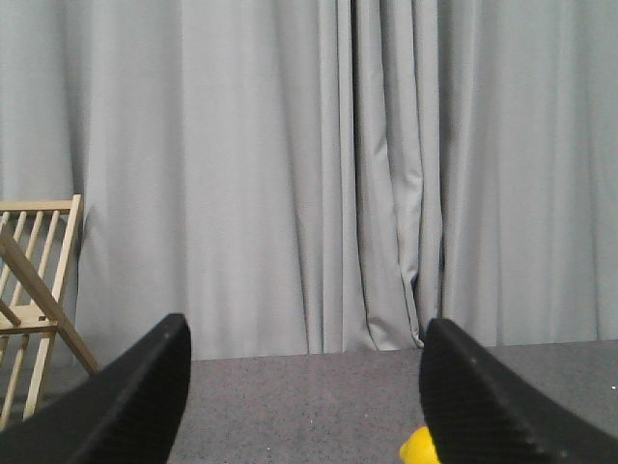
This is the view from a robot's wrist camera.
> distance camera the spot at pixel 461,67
Along the camera's viewing axis, the spot at pixel 461,67 is 778 mm out.
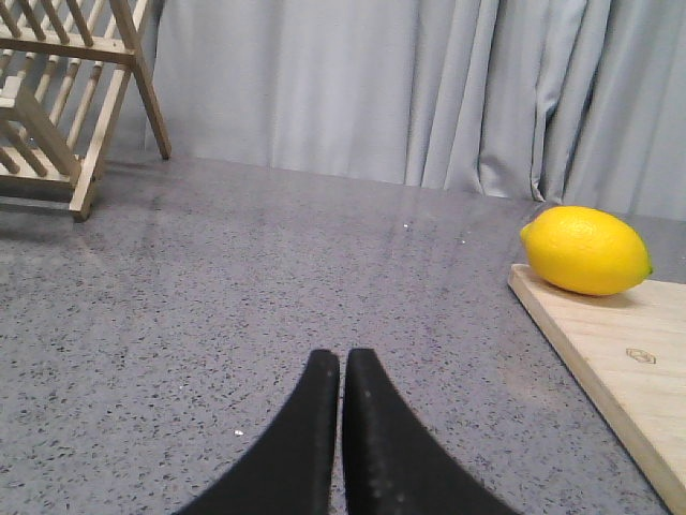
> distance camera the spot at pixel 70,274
Along the camera's viewing axis, the spot at pixel 70,274 is 364 mm out.
